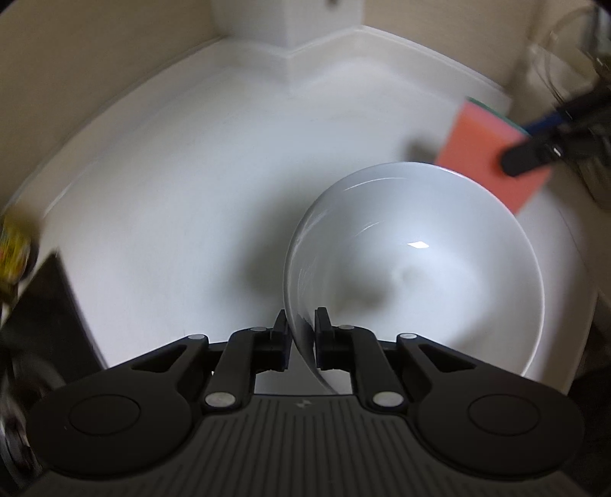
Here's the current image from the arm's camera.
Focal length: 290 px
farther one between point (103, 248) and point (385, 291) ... Point (103, 248)
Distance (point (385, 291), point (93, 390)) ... 18 cm
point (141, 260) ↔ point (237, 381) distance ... 20 cm
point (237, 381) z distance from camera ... 7 cm
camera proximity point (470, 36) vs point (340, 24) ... Point (470, 36)
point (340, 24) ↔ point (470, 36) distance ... 17 cm
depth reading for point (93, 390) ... 5 cm
